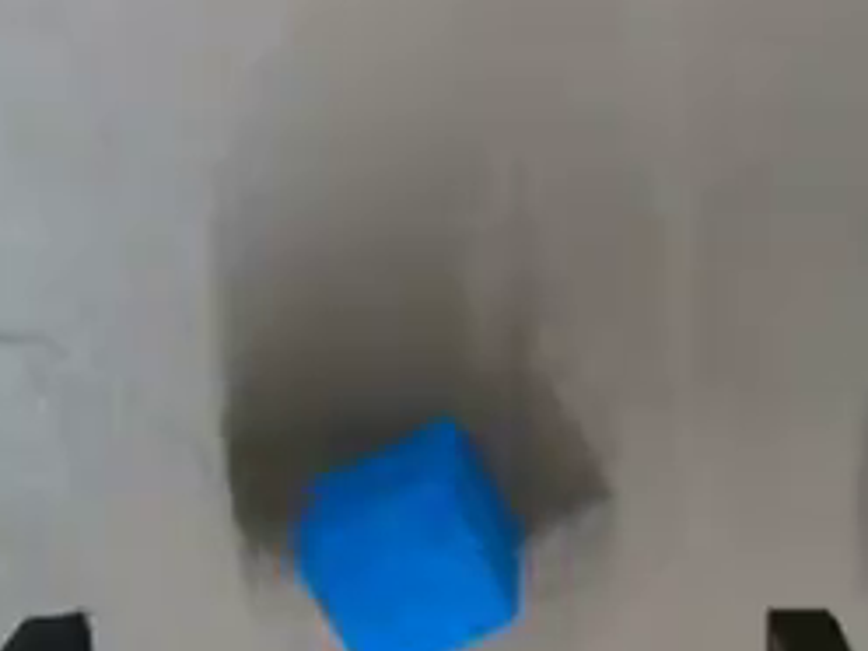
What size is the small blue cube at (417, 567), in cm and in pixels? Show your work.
Actual size ≈ 2.4 cm
Edges: (363, 459), (457, 647)
Size in the image = √((457 - 363)² + (647 - 459)²) = 210 px
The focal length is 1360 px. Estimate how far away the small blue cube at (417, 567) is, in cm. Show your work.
Depth = focal length · actual size / size in the image = 1360 · 2.4 / 210 = 15.5 cm
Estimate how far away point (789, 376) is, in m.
0.165
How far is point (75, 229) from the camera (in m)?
0.162
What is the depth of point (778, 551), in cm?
17.1
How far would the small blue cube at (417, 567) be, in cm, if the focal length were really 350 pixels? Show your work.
Depth = focal length · actual size / size in the image = 350 · 2.4 / 210 = 4.0 cm
